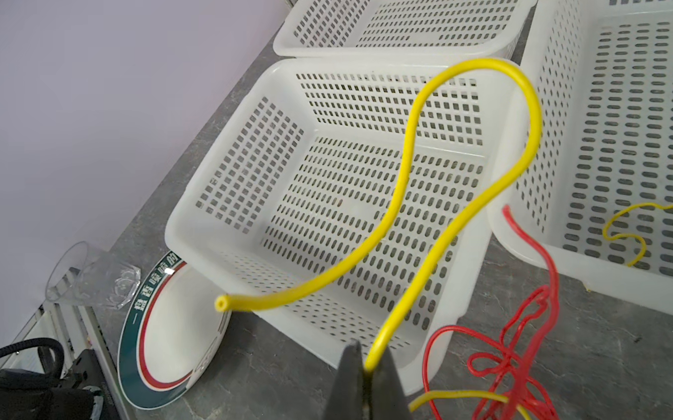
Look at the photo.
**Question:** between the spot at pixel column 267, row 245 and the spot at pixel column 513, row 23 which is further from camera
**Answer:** The spot at pixel column 267, row 245

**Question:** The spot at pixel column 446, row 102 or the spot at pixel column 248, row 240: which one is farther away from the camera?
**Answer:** The spot at pixel column 248, row 240

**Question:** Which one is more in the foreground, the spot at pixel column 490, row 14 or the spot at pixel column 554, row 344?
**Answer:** The spot at pixel column 554, row 344

